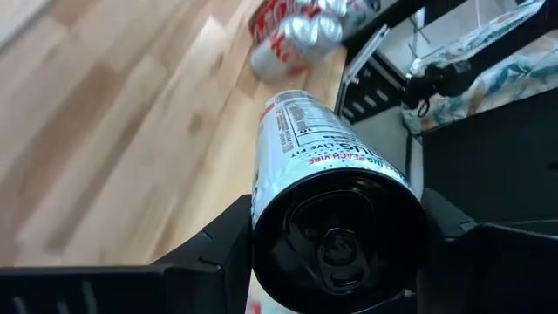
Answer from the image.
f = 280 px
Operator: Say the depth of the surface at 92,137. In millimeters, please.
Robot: ~346mm.
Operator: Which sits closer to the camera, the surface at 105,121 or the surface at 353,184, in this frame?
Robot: The surface at 353,184.
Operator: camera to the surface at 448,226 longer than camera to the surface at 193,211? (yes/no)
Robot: No.
